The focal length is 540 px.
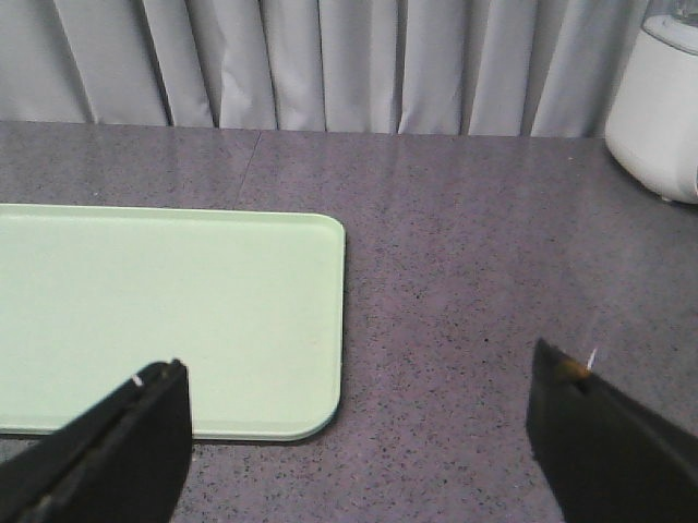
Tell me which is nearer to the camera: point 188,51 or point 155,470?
point 155,470

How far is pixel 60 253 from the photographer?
0.501 metres

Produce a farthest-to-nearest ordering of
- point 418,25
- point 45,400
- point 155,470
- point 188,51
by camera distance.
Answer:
1. point 188,51
2. point 418,25
3. point 45,400
4. point 155,470

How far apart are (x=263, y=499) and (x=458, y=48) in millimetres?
573

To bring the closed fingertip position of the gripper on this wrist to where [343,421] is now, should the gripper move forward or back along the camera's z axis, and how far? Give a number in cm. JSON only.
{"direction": "forward", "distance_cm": 24.5}

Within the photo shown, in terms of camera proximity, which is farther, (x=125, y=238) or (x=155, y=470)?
(x=125, y=238)

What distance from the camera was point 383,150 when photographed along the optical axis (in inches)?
28.06

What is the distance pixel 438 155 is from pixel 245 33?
29.2cm

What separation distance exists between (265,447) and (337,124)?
0.509 meters

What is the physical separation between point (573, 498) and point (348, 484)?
252mm

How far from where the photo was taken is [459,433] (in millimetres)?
357

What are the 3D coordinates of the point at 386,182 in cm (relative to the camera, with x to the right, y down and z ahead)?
(4.9, -7.9, 64.2)

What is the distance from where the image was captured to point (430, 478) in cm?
33.0

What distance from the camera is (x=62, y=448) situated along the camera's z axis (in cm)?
8.0

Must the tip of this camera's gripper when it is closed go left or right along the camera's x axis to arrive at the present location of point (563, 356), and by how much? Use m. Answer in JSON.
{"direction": "right", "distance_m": 0.041}

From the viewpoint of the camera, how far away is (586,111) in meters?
0.739

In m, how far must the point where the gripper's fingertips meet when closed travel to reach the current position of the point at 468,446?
0.264

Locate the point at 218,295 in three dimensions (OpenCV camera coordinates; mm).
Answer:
(-109, 40, 461)

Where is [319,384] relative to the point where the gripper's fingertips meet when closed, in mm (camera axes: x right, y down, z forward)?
(-22, 65, 268)

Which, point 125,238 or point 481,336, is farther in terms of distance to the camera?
point 125,238

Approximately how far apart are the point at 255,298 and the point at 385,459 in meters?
0.182

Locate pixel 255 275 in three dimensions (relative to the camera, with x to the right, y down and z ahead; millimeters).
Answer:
(-81, 24, 485)

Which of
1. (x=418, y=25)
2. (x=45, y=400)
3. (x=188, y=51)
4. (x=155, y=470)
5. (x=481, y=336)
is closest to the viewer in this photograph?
(x=155, y=470)

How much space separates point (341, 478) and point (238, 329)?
150mm

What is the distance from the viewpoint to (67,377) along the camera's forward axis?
38.3 centimetres

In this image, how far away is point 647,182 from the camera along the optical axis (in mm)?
614

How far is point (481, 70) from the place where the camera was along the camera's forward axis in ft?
2.289
